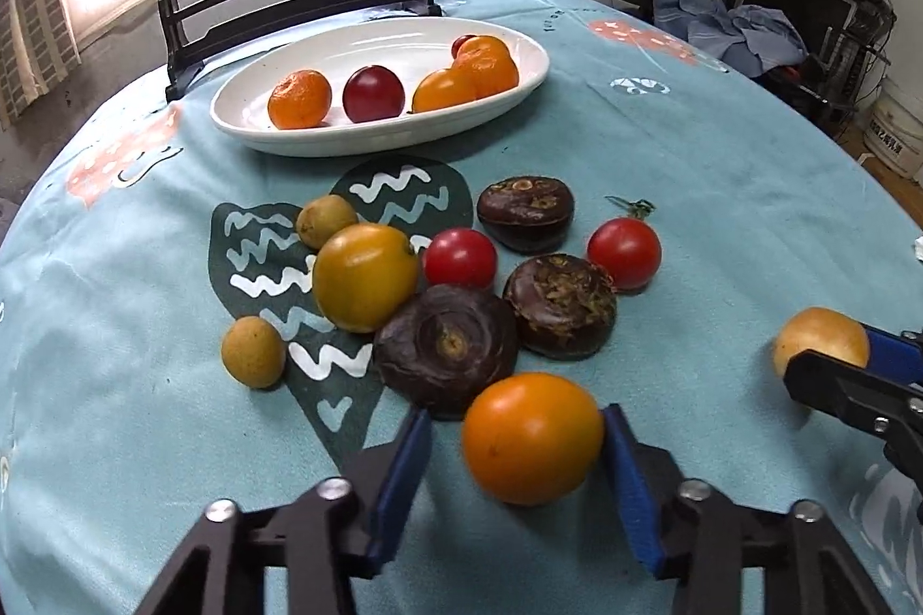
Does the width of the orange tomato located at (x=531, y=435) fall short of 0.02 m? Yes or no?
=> No
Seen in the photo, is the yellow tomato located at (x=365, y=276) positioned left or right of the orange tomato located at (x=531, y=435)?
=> left
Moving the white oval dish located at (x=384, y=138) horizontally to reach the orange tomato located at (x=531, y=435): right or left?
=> right
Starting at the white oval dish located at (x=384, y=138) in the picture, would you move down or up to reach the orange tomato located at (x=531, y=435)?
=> down
